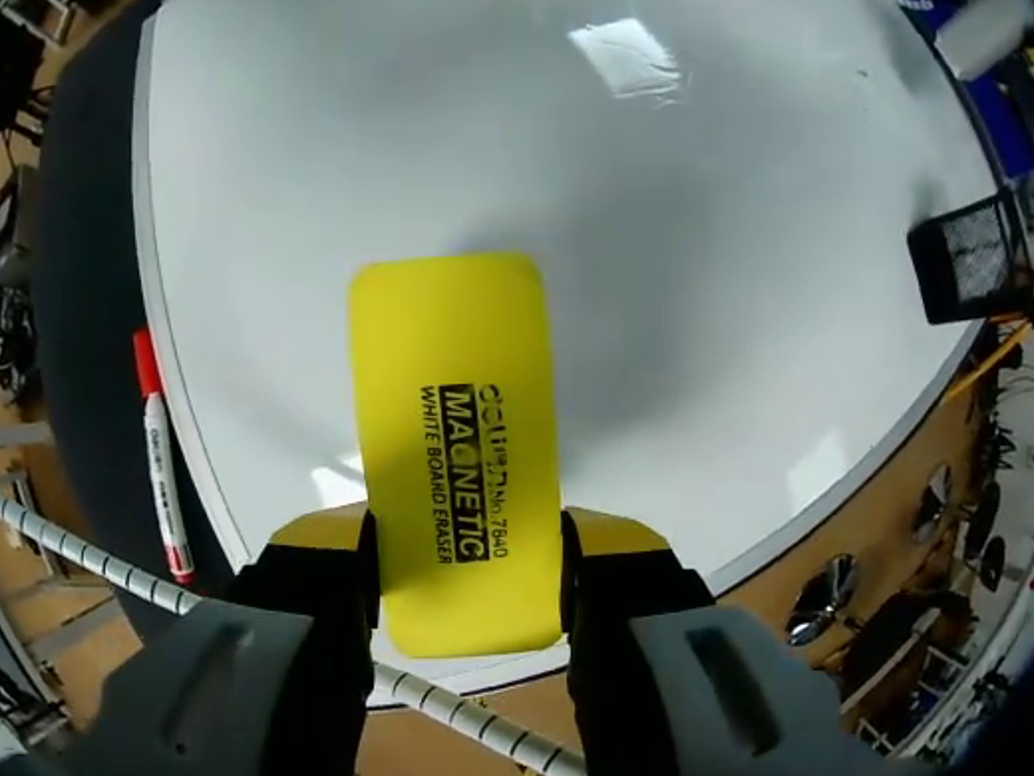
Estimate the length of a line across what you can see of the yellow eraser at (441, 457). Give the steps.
Real size ≈ 4.6 cm
Edge pixels: (361, 463), (556, 449)
Size in pixels = √((556 − 361)² + (463 − 449)²) = 196 px
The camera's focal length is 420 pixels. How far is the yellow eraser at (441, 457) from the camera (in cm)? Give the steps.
Depth = focal length × real size / size in pixels = 420 × 4.6 / 196 = 9.9 cm
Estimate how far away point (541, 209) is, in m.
0.185
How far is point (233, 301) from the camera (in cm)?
19.0
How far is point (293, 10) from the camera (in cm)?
20.5
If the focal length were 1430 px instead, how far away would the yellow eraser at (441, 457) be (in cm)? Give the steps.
Depth = focal length × real size / size in pixels = 1430 × 4.6 / 196 = 33.6 cm
